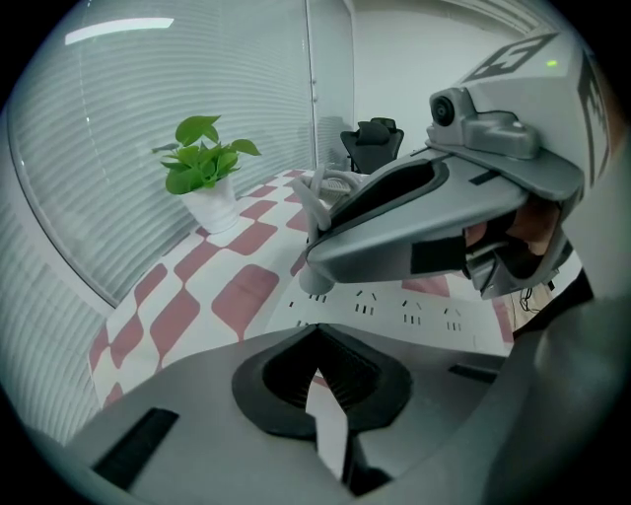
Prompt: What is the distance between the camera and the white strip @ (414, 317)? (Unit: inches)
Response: 4.3 inches

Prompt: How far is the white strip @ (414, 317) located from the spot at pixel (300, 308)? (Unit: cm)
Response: 10.1 centimeters

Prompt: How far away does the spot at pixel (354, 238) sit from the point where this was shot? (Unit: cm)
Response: 6.6 centimeters

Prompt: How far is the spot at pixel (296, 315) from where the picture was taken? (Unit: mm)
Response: 122 millimeters

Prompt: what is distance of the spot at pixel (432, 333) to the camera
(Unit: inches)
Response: 3.8 inches

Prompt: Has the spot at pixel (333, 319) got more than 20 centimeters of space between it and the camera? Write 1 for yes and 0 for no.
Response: 0

